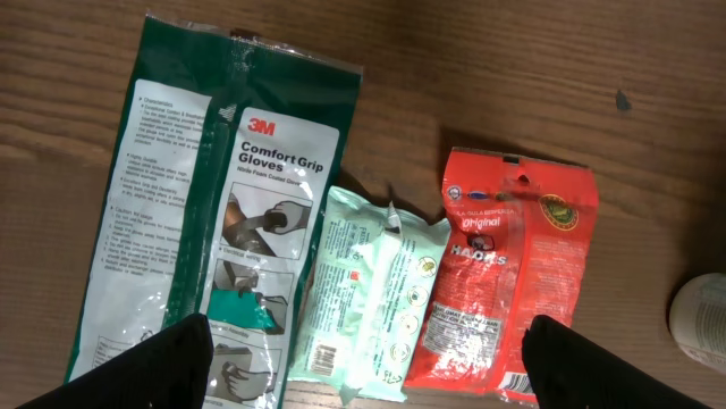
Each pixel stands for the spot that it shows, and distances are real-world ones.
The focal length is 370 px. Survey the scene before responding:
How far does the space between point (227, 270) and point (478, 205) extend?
0.159 meters

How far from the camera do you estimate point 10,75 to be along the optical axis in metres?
0.223

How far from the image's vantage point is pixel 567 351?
3.01 inches

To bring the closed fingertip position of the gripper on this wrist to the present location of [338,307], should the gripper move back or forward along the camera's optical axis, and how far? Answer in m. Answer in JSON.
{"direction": "forward", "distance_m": 0.130}

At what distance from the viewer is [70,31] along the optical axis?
22.5cm

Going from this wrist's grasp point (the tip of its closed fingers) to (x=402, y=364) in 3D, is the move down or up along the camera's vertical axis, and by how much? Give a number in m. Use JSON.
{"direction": "down", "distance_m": 0.067}

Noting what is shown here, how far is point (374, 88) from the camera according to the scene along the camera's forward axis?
244 millimetres

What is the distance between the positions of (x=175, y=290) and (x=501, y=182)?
21.4 centimetres

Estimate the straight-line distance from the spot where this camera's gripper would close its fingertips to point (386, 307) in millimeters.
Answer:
135

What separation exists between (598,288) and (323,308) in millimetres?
199

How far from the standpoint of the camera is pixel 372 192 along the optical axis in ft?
0.810

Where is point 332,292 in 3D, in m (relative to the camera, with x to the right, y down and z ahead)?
(-0.020, 0.053, 0.224)

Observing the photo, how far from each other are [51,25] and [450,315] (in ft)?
0.995

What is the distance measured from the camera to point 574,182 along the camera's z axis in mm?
248

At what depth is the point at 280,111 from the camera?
22.9 centimetres

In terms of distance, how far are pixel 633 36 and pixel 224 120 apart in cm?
28.9

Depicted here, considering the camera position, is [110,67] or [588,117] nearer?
[110,67]

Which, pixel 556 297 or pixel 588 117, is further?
pixel 588 117

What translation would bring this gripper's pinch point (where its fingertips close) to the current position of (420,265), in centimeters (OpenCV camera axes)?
(3.4, 0.3, 13.0)

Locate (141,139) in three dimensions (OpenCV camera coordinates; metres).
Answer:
(-0.137, -0.040, 0.223)

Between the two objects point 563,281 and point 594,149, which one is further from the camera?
point 594,149

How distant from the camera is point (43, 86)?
225 millimetres

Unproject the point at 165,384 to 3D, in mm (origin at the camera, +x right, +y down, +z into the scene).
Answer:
(-41, 37, 75)

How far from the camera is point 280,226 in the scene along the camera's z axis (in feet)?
0.741

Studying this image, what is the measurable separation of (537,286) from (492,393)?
76 millimetres
